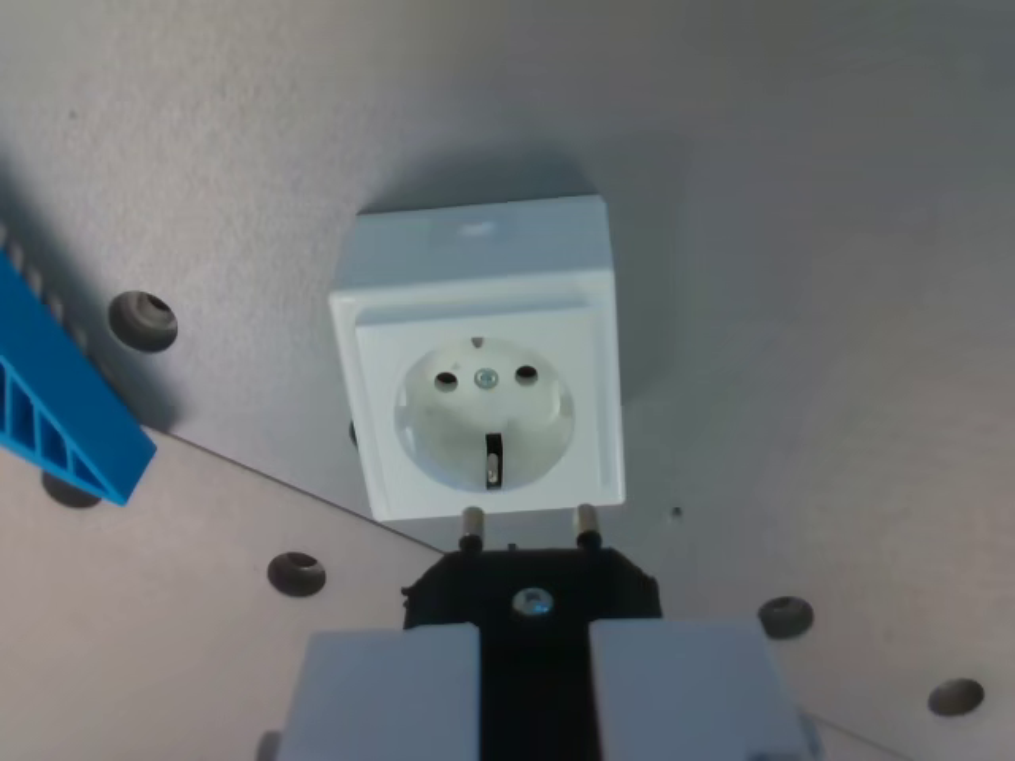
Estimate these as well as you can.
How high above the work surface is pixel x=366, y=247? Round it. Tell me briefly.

It's 2 cm up.

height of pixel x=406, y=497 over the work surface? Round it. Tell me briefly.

Its height is 5 cm.

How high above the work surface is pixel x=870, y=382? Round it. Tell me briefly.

It's 0 cm up.

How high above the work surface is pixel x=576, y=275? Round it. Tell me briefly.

It's 4 cm up.

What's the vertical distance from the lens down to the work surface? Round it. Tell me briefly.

The camera is at 23 cm.

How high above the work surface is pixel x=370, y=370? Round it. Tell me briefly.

Its height is 5 cm.

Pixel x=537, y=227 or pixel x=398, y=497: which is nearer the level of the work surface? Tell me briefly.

It's pixel x=537, y=227.

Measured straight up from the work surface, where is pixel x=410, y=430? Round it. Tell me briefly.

It's 5 cm up.

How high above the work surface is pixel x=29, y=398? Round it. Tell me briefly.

It's 3 cm up.

